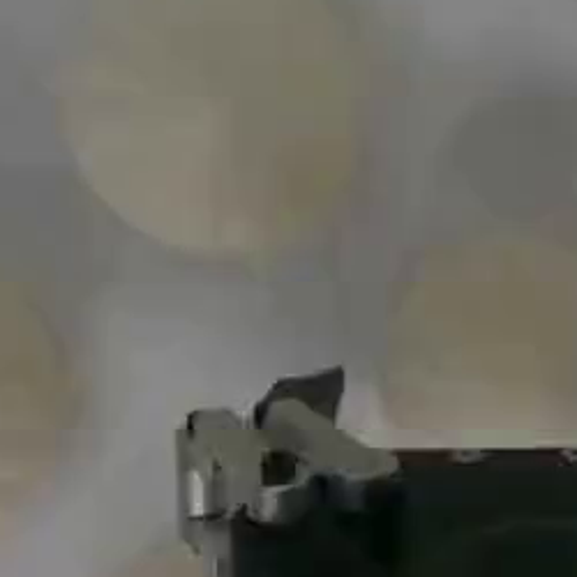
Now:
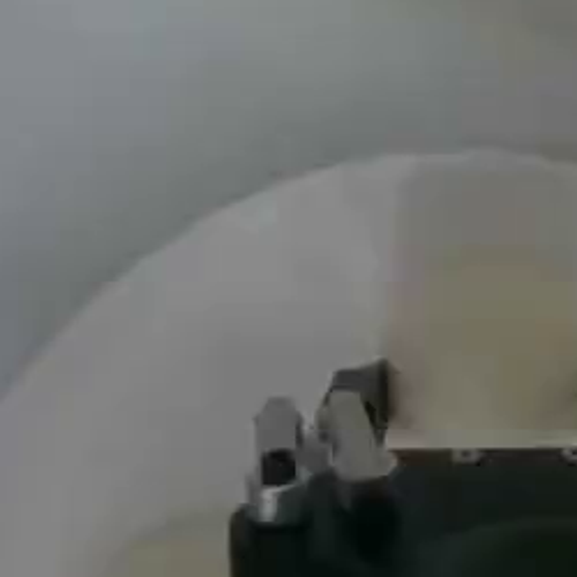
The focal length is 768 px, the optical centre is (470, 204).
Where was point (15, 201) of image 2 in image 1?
out of view
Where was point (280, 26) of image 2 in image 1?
out of view
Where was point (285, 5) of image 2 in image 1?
out of view
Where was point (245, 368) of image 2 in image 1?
out of view
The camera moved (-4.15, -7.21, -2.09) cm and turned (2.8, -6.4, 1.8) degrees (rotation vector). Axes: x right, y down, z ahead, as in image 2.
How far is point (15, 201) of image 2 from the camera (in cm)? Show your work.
Same point in image 1: out of view, so can't triangulate
Estimated depth ≈ 22.7 cm
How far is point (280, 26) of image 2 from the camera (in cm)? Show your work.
Same point in image 1: out of view, so can't triangulate
Estimated depth ≈ 24.6 cm
